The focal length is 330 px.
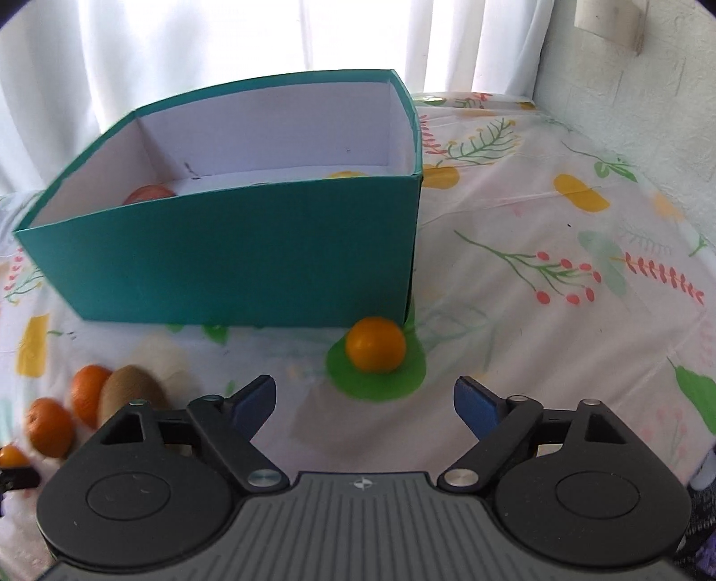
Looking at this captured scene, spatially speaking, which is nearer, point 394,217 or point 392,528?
point 392,528

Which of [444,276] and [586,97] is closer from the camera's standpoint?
[444,276]

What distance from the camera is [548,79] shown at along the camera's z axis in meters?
0.436

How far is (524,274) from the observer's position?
0.238 m

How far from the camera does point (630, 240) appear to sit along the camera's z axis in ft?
0.877

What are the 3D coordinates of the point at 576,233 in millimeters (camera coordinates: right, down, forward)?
(207, -66, 270)

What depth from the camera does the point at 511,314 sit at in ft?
0.711

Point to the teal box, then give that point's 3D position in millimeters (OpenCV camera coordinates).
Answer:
(250,250), at (-54, -24, 155)

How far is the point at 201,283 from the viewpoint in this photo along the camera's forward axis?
0.176 m

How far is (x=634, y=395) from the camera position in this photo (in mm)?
170

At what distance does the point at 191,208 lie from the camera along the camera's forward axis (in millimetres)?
132

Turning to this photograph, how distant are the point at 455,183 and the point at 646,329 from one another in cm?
23.0

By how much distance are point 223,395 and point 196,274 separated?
2.92 inches

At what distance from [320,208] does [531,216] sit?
0.772 ft

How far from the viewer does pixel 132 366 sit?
15.8cm

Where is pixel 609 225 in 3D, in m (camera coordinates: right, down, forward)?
(0.266, -0.082, 0.280)

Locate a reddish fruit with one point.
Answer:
(148, 195)

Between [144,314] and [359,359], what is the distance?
159 millimetres

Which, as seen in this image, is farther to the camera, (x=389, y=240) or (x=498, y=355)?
(x=498, y=355)
